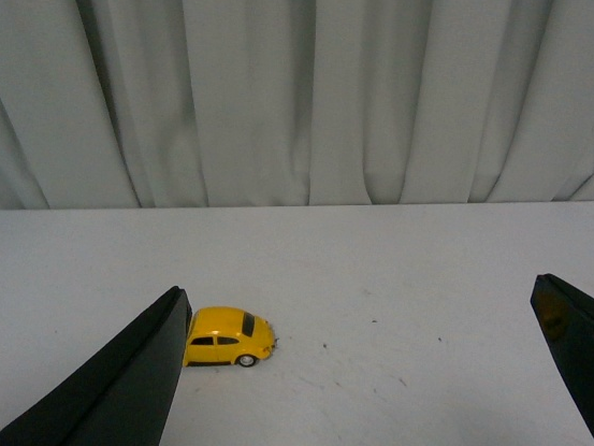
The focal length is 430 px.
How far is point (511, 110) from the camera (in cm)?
53.1
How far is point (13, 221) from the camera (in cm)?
60.7
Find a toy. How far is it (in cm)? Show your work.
Position in the image: (227, 335)
Endpoints: (229, 363), (230, 307)
Size in pixels = sqrt((230 - 229)**2 + (363 - 307)**2) = 56 px
Real size ~ 4.7 cm
Distance = focal length * real size / size in pixels = 430 * 4.7 / 56 = 36.1 cm
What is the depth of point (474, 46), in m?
0.468
